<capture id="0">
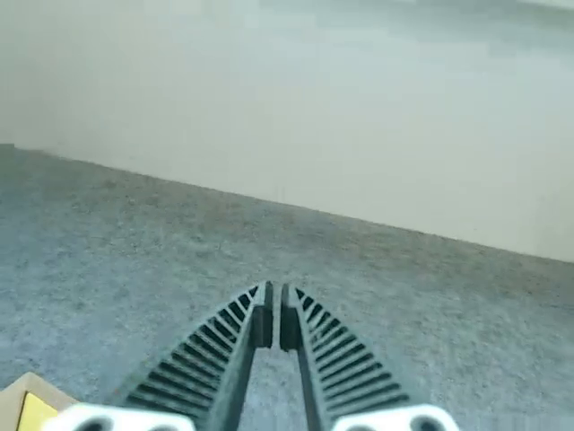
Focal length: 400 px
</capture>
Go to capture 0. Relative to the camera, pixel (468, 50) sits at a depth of 37.1 centimeters.
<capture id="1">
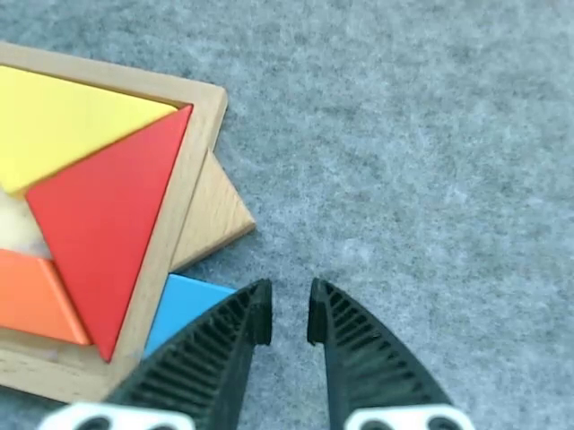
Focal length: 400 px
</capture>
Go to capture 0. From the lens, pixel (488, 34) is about 36.3 centimeters away.
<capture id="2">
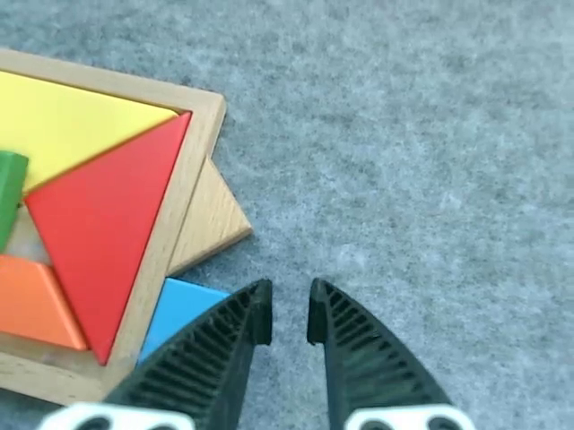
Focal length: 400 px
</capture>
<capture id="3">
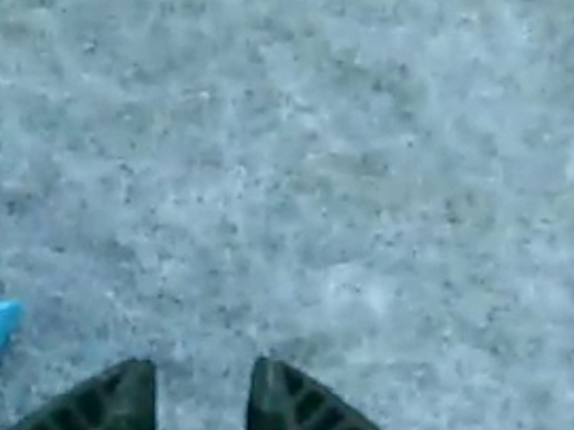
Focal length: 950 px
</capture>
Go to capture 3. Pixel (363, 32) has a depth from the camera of 16.0 centimeters.
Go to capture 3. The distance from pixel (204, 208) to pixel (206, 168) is 0.7 centimeters.
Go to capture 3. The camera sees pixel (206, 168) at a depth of 15.3 centimeters.
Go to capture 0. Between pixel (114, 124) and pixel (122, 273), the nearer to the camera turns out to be pixel (122, 273).
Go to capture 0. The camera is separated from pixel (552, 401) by 27.3 centimeters.
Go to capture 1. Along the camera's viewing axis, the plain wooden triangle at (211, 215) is 14.2 centimeters out.
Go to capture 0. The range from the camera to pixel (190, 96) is 44.1 centimeters.
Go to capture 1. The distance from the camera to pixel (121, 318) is 13.2 centimeters.
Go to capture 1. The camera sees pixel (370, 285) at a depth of 14.5 centimeters.
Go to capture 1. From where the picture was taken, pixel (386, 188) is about 15.4 centimeters away.
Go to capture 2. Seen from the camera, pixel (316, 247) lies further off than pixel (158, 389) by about 7.2 centimeters.
